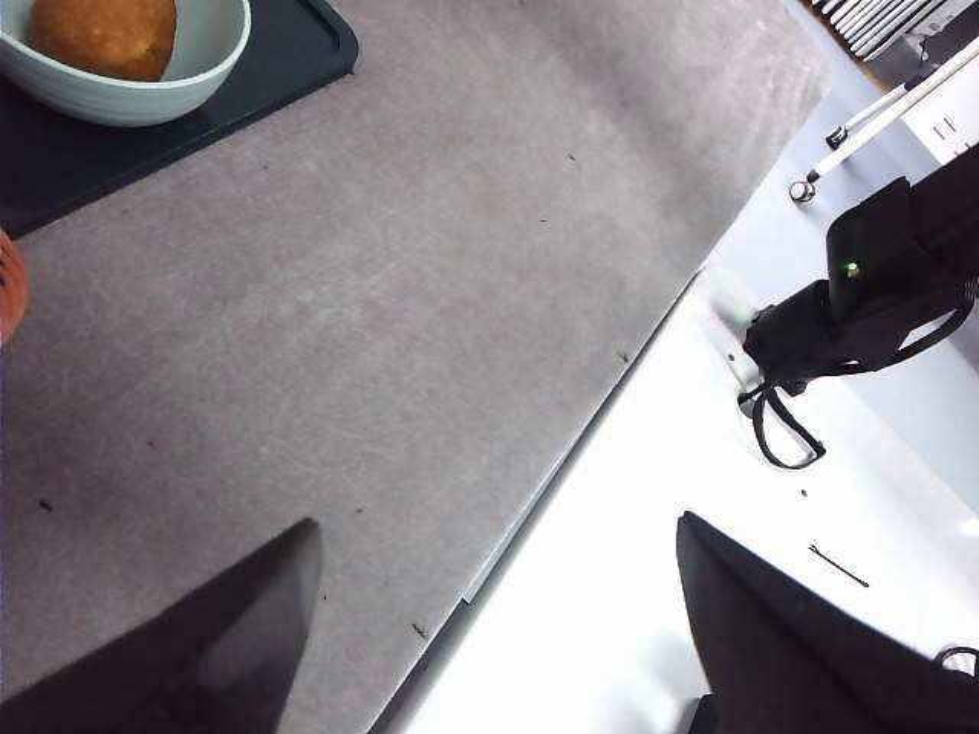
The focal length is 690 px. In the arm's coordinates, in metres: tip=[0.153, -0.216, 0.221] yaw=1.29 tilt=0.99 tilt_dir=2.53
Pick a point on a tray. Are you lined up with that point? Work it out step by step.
Tray: pixel (63, 164)
Spot straight below the gripper: (280, 681)
Error right in the image ≈ -0.135 m
Error up in the image ≈ 0.206 m
Image right, in the arm's axes = (cos(yaw), sin(yaw)) = (cos(1.29), sin(1.29)) = (0.277, 0.961)
Image up, in the arm's axes = (-sin(yaw), cos(yaw)) = (-0.961, 0.277)
Move = error right × image right + error up × image up = -0.135 × (0.277, 0.961) + 0.206 × (-0.961, 0.277) = (-0.235, -0.073) m
Goal = tip + move = (0.153, -0.216) + (-0.235, -0.073) = (-0.082, -0.289) m
Distance to move = √((-0.235)² + (-0.073)²) = 0.246 m
Lined up (within 0.02 m)? 0.246 ≥ 0.02, so no
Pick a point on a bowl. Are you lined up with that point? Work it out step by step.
Bowl: pixel (211, 26)
Spot straight below the gripper: (280, 681)
Error right in the image ≈ -0.093 m
Error up in the image ≈ 0.289 m
Image right, in the arm's axes = (cos(yaw), sin(yaw)) = (cos(1.29), sin(1.29)) = (0.277, 0.961)
Image up, in the arm's axes = (-sin(yaw), cos(yaw)) = (-0.961, 0.277)
Move = error right × image right + error up × image up = -0.093 × (0.277, 0.961) + 0.289 × (-0.961, 0.277) = (-0.303, -0.009) m
Goal = tip + move = (0.153, -0.216) + (-0.303, -0.009) = (-0.150, -0.225) m
Distance to move = √((-0.303)² + (-0.009)²) = 0.303 m
Lined up (within 0.02 m)? 0.303 ≥ 0.02, so no
